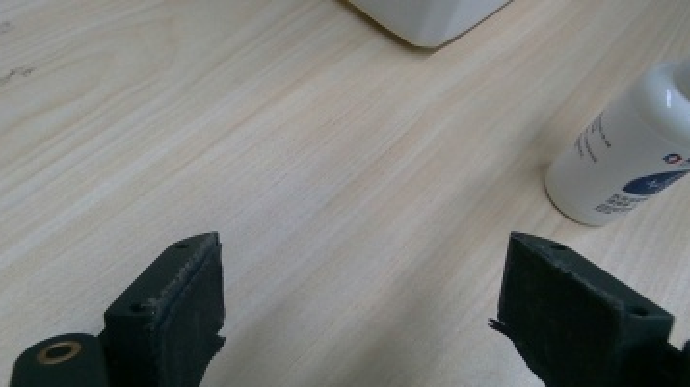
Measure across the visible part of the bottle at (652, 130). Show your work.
Actual span ≈ 3.0 cm
Endpoints: (627, 90), (682, 176)
Span in the image = sqrt((682 - 627)^2 + (176 - 90)^2) = 102 px
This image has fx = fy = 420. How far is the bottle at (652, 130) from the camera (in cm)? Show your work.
Depth = focal length * actual span / span in the image = 420 * 3.0 / 102 = 12.4 cm
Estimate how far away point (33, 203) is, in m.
0.133
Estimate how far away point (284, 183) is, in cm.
14.6
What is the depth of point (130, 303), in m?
0.068
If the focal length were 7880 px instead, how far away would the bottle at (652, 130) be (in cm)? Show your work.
Depth = focal length * actual span / span in the image = 7880 * 3.0 / 102 = 231.8 cm
